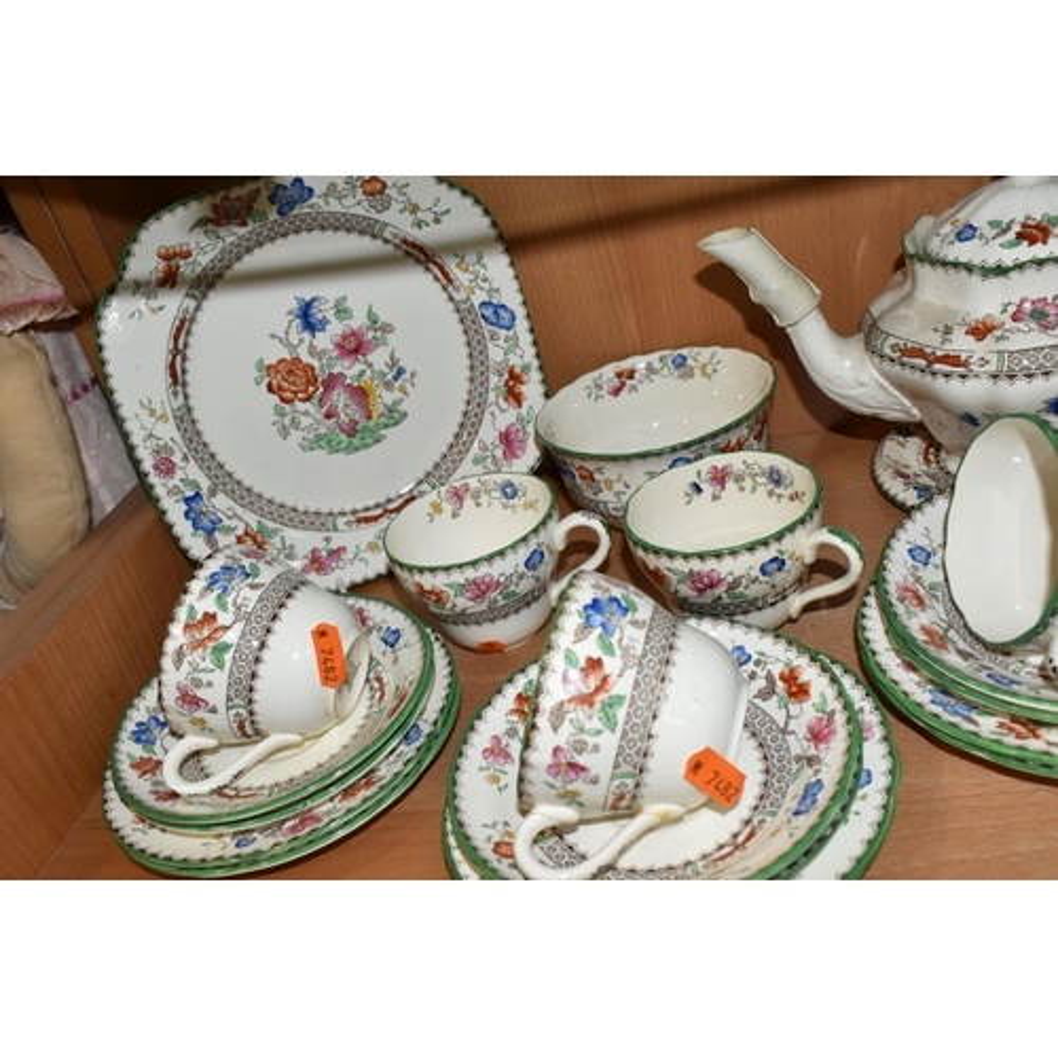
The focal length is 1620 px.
Which is the more distant of pixel [278, 593] and the white ceramic seen at [318, 362]?
the white ceramic seen at [318, 362]
Give me the range from the camera to the small round dish seen at [703, 843]. [centimetres] No need to be exact.
59 centimeters
Between the teacup seen at [621, 720] and pixel [221, 466], what's closest to the camera?
the teacup seen at [621, 720]
Depth of pixel [767, 602] from the viewer, in centimetres? No need to be exact.
67 centimeters
What's the distance to pixel [329, 735] from the camera position, in centimetres? No need to be exact.
68 centimeters
